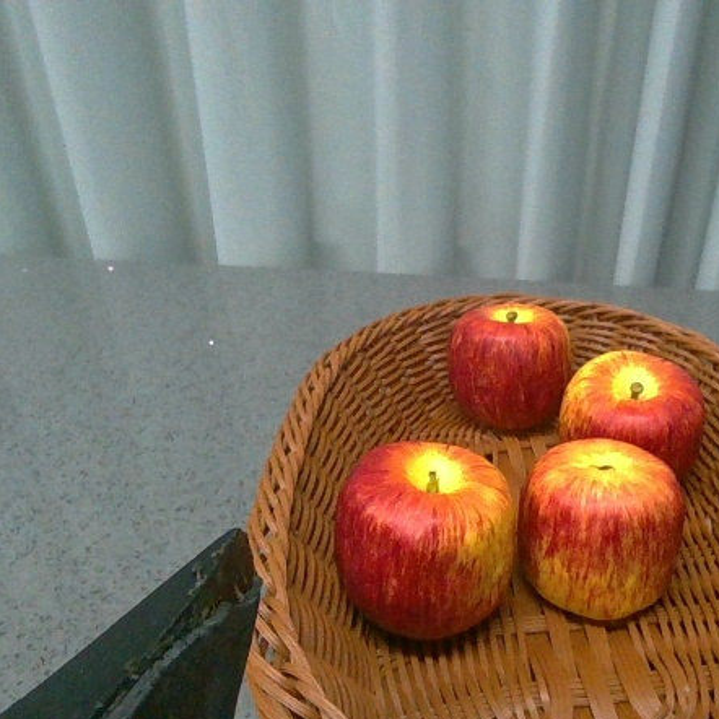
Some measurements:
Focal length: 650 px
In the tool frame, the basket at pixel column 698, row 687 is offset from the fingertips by 81 millimetres right, 140 millimetres down and 75 millimetres forward.
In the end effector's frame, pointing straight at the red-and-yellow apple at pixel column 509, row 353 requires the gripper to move down.
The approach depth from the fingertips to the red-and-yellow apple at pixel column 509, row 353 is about 229 millimetres.
